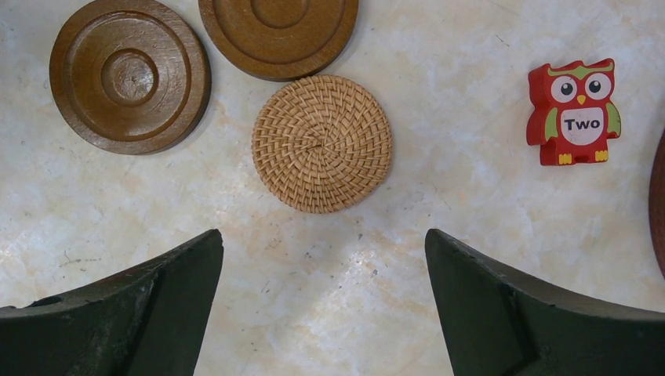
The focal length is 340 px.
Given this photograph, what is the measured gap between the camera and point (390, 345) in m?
0.258

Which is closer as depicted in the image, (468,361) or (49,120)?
(468,361)

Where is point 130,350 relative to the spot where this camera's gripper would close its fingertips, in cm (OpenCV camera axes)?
(-4.3, 1.7, -7.0)

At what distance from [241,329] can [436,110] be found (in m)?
0.220

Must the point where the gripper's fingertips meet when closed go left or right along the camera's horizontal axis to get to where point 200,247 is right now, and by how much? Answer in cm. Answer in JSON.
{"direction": "left", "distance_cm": 4.3}

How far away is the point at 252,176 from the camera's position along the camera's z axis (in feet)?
0.818

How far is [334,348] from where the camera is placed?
0.259 metres

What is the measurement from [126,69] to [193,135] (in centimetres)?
6.4

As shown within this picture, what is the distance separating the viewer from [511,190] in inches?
9.84

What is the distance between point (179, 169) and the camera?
0.249 m

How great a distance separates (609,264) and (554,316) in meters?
0.253

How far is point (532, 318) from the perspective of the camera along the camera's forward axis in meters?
0.072

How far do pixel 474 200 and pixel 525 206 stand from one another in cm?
3.9

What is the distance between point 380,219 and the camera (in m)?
0.251

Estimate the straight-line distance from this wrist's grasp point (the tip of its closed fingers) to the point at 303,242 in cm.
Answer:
10.7

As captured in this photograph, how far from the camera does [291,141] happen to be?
0.242 meters

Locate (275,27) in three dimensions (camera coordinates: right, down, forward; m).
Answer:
(-0.040, -0.115, 0.237)

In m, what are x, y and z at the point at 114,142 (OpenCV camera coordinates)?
(-0.155, -0.034, 0.238)

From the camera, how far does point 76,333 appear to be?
6.1 centimetres

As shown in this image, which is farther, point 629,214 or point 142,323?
point 629,214

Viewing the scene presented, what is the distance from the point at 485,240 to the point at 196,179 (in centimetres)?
22.0

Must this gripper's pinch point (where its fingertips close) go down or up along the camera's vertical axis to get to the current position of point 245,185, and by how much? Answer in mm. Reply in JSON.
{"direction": "up", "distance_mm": 24}

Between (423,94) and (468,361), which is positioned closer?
(468,361)

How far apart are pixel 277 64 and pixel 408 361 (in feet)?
0.791

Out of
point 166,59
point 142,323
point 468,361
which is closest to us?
point 142,323

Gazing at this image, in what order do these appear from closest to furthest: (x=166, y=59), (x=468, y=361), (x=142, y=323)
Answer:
(x=142, y=323)
(x=468, y=361)
(x=166, y=59)

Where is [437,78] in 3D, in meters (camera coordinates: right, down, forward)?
(0.076, -0.081, 0.244)
